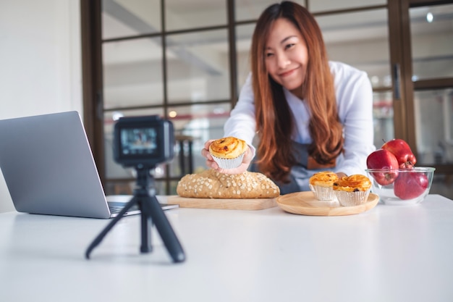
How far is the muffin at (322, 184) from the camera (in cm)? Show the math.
Opposite edges: (323, 171), (323, 201)
Actual span ≈ 7.6 cm
Apparent span = 201 − 171 = 30 px
Focal length ≈ 380 px
Distance = focal length × actual span ÷ apparent span = 380 × 7.6 ÷ 30 = 96.3 cm
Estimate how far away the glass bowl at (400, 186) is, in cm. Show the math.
Opposite edges: (366, 172), (435, 169)
Actual span ≈ 17.6 cm
Apparent span = √((435 − 366)² + (172 − 169)²) = 69 px
Distance = focal length × actual span ÷ apparent span = 380 × 17.6 ÷ 69 = 96.9 cm
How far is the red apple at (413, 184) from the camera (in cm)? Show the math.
Opposite edges: (393, 186), (428, 186)
Actual span ≈ 8.8 cm
Apparent span = 428 − 393 = 35 px
Distance = focal length × actual span ÷ apparent span = 380 × 8.8 ÷ 35 = 95.5 cm
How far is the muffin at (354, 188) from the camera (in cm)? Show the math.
Opposite edges: (333, 186), (371, 186)
Actual span ≈ 8.9 cm
Apparent span = 371 − 333 = 38 px
Distance = focal length × actual span ÷ apparent span = 380 × 8.9 ÷ 38 = 89.0 cm
